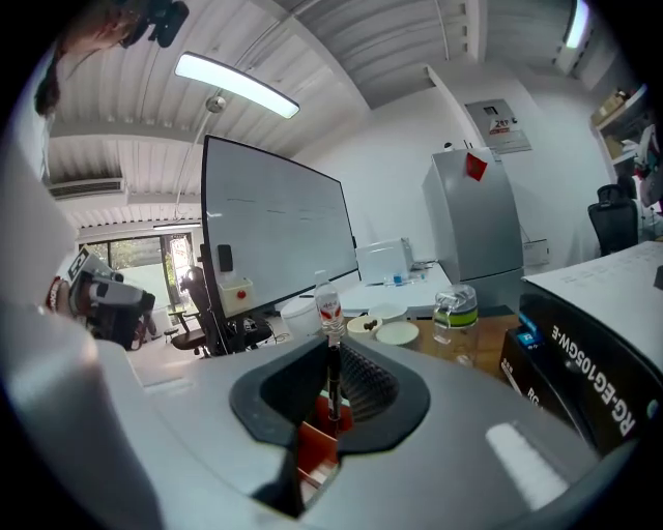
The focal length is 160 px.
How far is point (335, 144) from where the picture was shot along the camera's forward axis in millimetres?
1889

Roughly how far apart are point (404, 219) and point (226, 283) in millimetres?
1624

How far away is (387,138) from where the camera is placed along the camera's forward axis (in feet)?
4.871

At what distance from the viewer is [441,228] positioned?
103.6cm

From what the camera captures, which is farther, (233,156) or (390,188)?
(390,188)

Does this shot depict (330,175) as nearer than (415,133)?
No

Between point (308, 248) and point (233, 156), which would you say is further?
point (308, 248)

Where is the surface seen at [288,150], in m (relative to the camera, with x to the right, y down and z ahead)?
(-0.778, -1.955, 2.338)

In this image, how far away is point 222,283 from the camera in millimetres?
562

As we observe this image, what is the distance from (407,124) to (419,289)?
186.7cm

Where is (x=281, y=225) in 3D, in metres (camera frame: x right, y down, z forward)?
(-0.295, -0.212, 0.854)

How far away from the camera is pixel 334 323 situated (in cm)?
37.9

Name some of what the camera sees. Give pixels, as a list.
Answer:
- marker [333,384]

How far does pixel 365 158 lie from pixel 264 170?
54.64 inches

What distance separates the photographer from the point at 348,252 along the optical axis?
140.5 cm

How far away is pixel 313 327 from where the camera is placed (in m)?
1.909

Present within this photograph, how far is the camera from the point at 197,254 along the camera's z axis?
13.325ft

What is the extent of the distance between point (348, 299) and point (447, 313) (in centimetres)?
65.9
